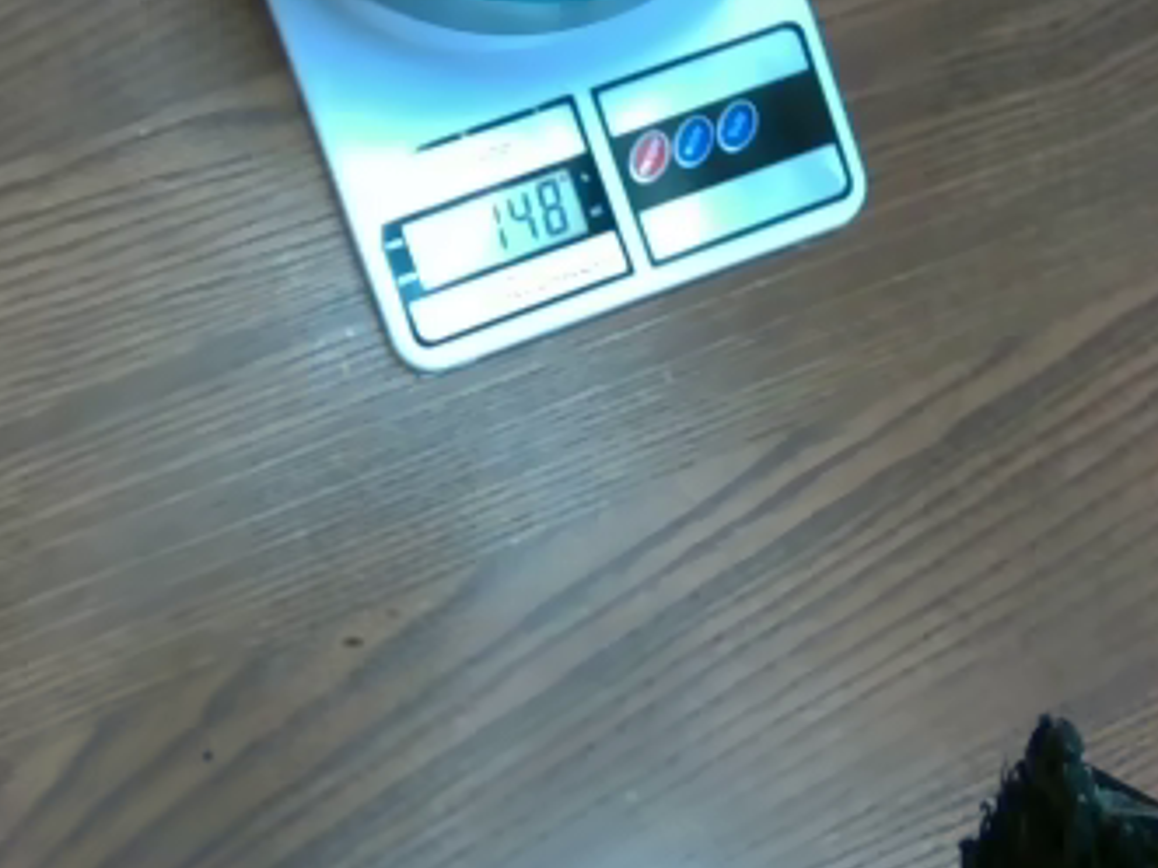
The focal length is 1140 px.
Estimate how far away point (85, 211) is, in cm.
34.1
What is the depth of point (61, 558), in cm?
33.2
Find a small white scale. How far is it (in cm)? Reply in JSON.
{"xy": [572, 166], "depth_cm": 33.5}
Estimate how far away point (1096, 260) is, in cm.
36.5
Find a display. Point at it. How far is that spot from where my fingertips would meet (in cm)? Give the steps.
Where the fingertips would meet: pixel (467, 812), depth ≈ 9.5 cm
Display: pixel (512, 225), depth ≈ 33.4 cm
Ahead = object depth - fingertip depth = 33.4 - 9.5 = 23.9 cm
Right of the fingertips ≈ 1.1 cm
Down from the fingertips ≈ -8.8 cm
Straight-line distance = √(ahead² + right² + down²) = √(23.9² + 1.1² + (-8.8)²) = 25.5 cm
